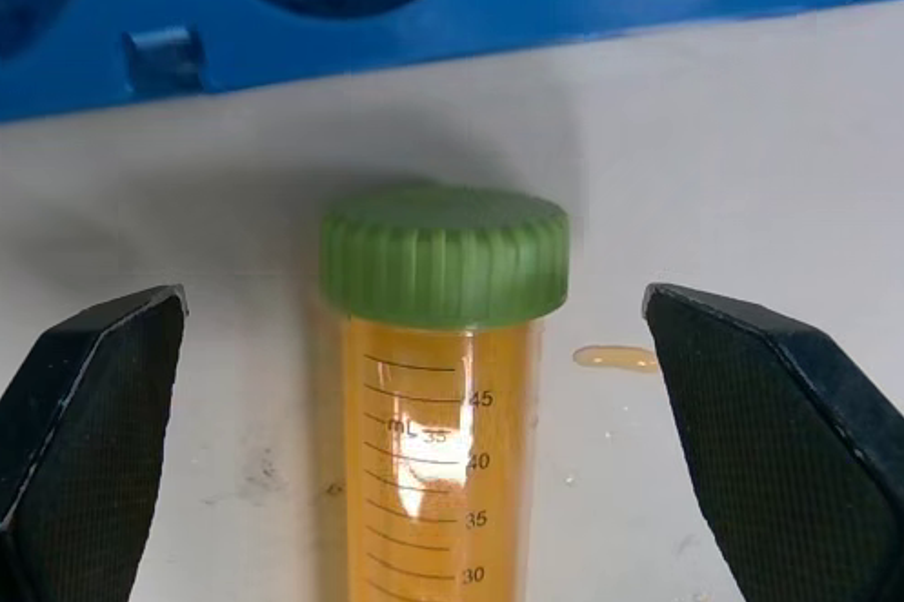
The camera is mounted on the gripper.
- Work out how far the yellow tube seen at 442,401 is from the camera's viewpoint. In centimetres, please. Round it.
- 10 centimetres.
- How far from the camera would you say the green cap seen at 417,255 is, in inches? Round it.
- 4 inches.
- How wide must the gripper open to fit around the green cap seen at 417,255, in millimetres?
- 34 millimetres.
